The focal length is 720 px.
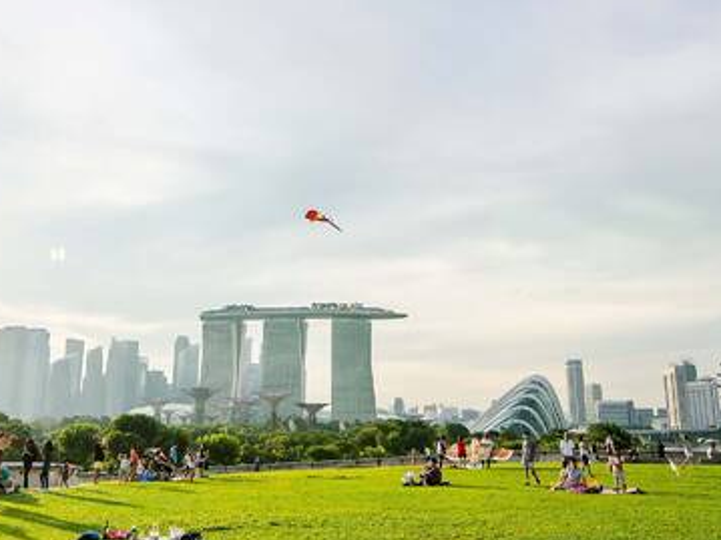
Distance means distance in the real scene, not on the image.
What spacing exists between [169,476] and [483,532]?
23623mm

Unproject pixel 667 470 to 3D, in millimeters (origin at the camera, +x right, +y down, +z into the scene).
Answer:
(14287, 9552, 35632)

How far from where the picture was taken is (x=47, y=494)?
77.1ft

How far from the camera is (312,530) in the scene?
14598 millimetres

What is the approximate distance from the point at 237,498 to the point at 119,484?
362 inches

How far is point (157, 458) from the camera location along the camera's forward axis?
3363 centimetres

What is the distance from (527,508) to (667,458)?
2991cm

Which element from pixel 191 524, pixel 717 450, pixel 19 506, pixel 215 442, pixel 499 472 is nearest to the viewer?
pixel 191 524

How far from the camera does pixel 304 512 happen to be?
58.2 ft

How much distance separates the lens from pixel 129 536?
1234 centimetres

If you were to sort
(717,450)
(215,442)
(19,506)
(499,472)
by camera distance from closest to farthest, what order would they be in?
1. (19,506)
2. (499,472)
3. (717,450)
4. (215,442)

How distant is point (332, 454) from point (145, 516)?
185ft

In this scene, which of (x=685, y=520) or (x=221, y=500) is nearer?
(x=685, y=520)

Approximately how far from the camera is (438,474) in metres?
27.3

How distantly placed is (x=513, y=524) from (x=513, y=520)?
0.71 metres

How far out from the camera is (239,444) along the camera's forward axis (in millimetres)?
73514

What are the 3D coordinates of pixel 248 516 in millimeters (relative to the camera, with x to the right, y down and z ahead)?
(-2658, 5758, 16718)

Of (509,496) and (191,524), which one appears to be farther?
(509,496)

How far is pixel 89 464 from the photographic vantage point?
78.4m

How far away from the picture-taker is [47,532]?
566 inches

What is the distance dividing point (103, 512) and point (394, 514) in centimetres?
735

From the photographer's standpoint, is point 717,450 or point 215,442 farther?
point 215,442

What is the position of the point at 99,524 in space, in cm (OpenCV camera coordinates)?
(-578, 566, 1565)
